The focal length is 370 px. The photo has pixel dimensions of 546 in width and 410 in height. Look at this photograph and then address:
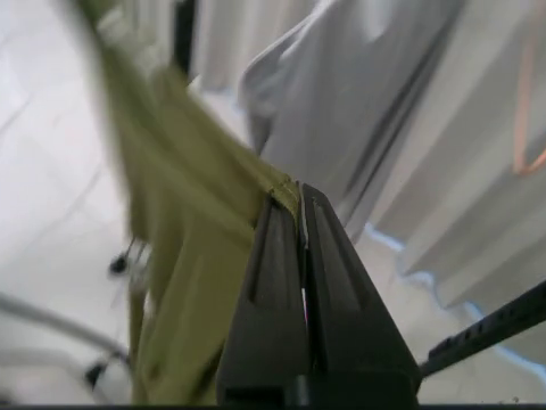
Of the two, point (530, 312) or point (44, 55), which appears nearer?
point (530, 312)

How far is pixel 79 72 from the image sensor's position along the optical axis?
5.246 feet

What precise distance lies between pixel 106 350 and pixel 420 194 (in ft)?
3.46

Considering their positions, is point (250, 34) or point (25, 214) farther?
point (250, 34)

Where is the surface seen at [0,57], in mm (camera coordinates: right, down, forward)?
(-1168, -632, 1526)

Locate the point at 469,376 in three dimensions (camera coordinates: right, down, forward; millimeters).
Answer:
(621, 543, 1173)

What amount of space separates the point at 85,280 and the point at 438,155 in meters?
1.11

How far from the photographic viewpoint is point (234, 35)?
1533 mm

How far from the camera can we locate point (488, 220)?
3.571 ft

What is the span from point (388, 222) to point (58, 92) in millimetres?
1425

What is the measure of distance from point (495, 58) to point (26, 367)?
1.25 meters

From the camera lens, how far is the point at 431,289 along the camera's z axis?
4.354 ft

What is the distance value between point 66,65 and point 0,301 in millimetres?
1123

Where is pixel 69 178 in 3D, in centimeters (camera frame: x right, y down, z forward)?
(-70.4, -9.2, 124.9)

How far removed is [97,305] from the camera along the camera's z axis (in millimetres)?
1005

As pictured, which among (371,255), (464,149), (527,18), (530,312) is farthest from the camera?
(371,255)

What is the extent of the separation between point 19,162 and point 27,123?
20.9 centimetres

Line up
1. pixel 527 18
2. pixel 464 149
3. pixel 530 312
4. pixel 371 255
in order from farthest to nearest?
pixel 371 255, pixel 464 149, pixel 527 18, pixel 530 312

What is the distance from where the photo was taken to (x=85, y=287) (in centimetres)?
102.6

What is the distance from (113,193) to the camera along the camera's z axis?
1.25 meters

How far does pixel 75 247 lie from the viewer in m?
1.09

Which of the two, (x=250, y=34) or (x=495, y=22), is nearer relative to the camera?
(x=495, y=22)

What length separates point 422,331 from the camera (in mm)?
1225
